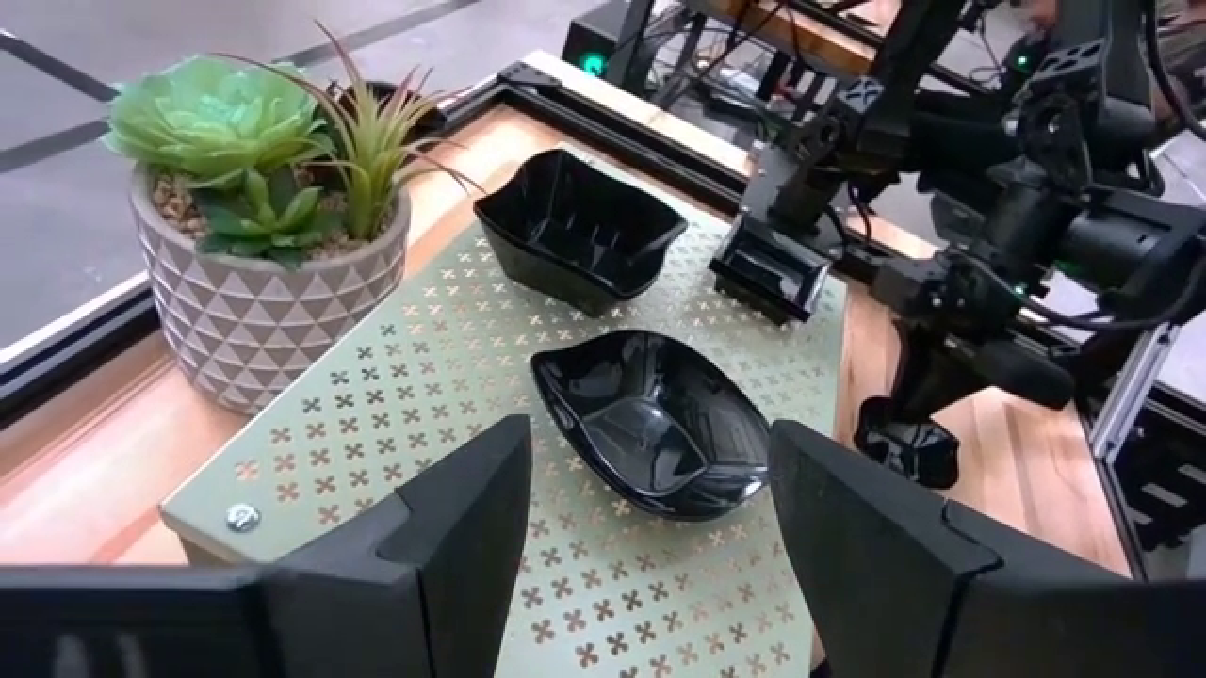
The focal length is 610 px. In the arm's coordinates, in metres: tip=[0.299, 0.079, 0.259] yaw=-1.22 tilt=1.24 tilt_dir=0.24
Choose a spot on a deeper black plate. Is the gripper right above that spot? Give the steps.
Deeper black plate: pixel (664, 426)
Where the gripper would land: below the picture
Error right in the picture ≈ 0.040 m
Error up in the picture ≈ 0.093 m
Picture right, in the arm's axes = (cos(yaw), sin(yaw)) = (cos(-1.22), sin(-1.22)) = (0.344, -0.939)
Picture up, in the arm's axes = (-sin(yaw), cos(yaw)) = (0.939, 0.344)
Move = error right × picture right + error up × picture up = 0.040 × (0.344, -0.939) + 0.093 × (0.939, 0.344) = (0.101, -0.006) m
New position = tip + move = (0.299, 0.079) + (0.101, -0.006) = (0.400, 0.073) m
Length of the move = √(0.101² + (-0.006)²) = 0.101 m
Lined up (within 0.02 m)? 0.101 ≥ 0.02, so no
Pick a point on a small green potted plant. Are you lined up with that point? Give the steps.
Small green potted plant: pixel (274, 245)
Where the gripper would land: below the picture
Error right in the picture ≈ -0.139 m
Error up in the picture ≈ 0.176 m
Picture right, in the arm's axes = (cos(yaw), sin(yaw)) = (cos(-1.22), sin(-1.22)) = (0.344, -0.939)
Picture up, in the arm's axes = (-sin(yaw), cos(yaw)) = (0.939, 0.344)
Move = error right × picture right + error up × picture up = -0.139 × (0.344, -0.939) + 0.176 × (0.939, 0.344) = (0.117, 0.191) m
New position = tip + move = (0.299, 0.079) + (0.117, 0.191) = (0.416, 0.270) m
Length of the move = √(0.117² + 0.191²) = 0.224 m
Lined up (within 0.02 m)? 0.224 ≥ 0.02, so no
